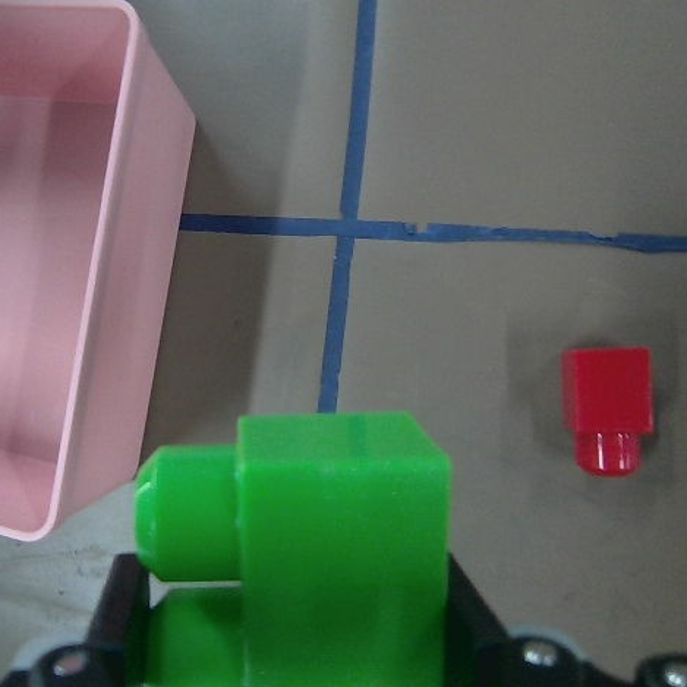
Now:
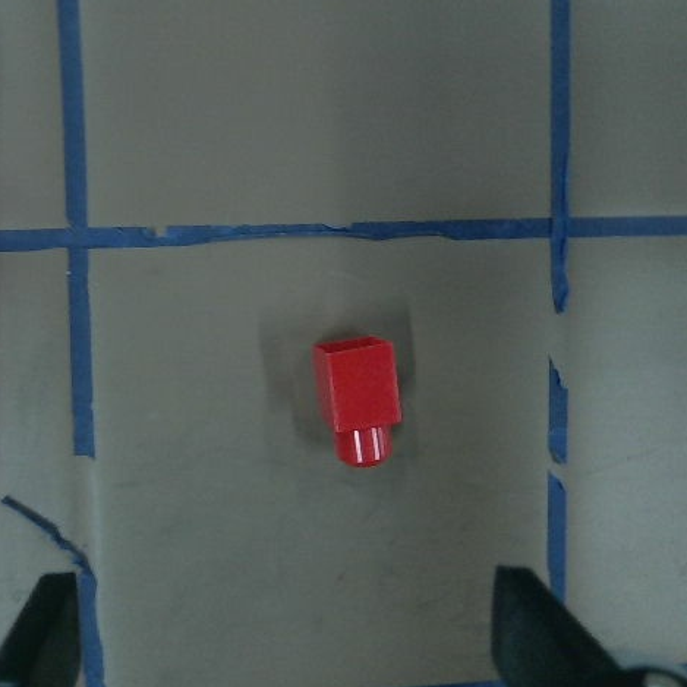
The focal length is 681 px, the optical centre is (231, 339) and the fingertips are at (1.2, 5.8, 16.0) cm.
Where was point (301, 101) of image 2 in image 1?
[573, 116]
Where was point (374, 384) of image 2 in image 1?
[625, 387]
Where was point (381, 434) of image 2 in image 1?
[628, 443]
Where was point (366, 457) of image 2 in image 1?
[609, 465]
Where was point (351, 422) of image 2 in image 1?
[595, 424]
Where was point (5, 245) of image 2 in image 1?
[285, 230]
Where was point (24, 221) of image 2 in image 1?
[303, 211]
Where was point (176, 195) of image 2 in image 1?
[440, 196]
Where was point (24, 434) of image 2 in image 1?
[277, 393]
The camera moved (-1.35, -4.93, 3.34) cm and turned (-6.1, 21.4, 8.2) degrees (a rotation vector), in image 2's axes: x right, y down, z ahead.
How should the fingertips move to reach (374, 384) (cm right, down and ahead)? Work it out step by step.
Same point in image 1: (625, 387)
Lens distortion: small
Corrected for the turn = (625, 387) rotated by (6.1, -21.4, -8.2) degrees = (333, 280)
Shift in y = 280 - 384 = -104 px
Pixels from centre = 280 - 339 = -59 px
Depth = (focal length * move down - pixels from centre * move ahead) / shift = (681 * (-4.93) - (-59) * 3.34) / (-104) = (-3357.33 - (-197.06)) / (-104) = -3160.27 / (-104) = 30.4 cm
Right of the camera = (x - centre x) * depth / focal length = (374 - 231) * 30.4 / 681 = 6.4 cm
Down from the camera = (y - centre y) * depth / focal length = (384 - 339) * 30.4 / 681 = 2.0 cm
From the fingertips = (right, down, depth) - fingertips = (6.4, 2.0, 30.4) - (1.2, 5.8, 16.0) = (5.2, -3.8, 14.4) cm
Is that point where the fingertips would close? no
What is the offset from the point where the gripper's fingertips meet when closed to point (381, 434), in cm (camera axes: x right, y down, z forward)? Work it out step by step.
Same point in image 1: (628, 443)
Lens distortion: small
Corrected for the turn = (628, 443) rotated by (6.1, -21.4, -8.2) degrees = (340, 328)
Shift in y = 328 - 434 = -106 px
Pixels from centre = 328 - 339 = -11 px
Depth = (focal length * move down - pixels from centre * move ahead) / shift = (681 * (-4.93) - (-11) * 3.34) / (-106) = (-3357.33 - (-36.74)) / (-106) = -3320.59 / (-106) = 31.3 cm
Right of the camera = (x - centre x) * depth / focal length = (381 - 231) * 31.3 / 681 = 6.9 cm
Down from the camera = (y - centre y) * depth / focal length = (434 - 339) * 31.3 / 681 = 4.4 cm
From the fingertips = (right, down, depth) - fingertips = (6.9, 4.4, 31.3) - (1.2, 5.8, 16.0) = (5.7, -1.4, 15.3) cm
Is that point where the fingertips would close? no
